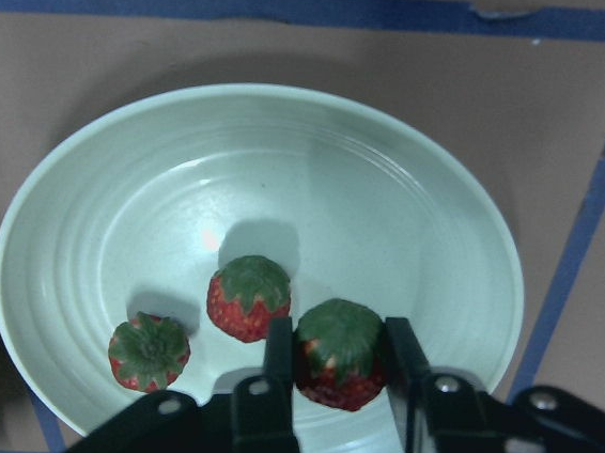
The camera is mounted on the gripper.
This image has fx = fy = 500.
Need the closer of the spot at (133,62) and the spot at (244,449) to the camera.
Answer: The spot at (244,449).
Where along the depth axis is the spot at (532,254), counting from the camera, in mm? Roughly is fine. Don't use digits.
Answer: Two hundred four millimetres.
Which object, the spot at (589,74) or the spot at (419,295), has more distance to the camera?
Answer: The spot at (419,295).
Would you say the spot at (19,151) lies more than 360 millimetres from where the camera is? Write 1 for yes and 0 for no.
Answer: 0
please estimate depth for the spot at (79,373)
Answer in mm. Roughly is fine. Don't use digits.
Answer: Two hundred fourteen millimetres.
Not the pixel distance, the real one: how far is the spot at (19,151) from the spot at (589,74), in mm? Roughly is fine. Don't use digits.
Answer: One hundred ninety-nine millimetres.
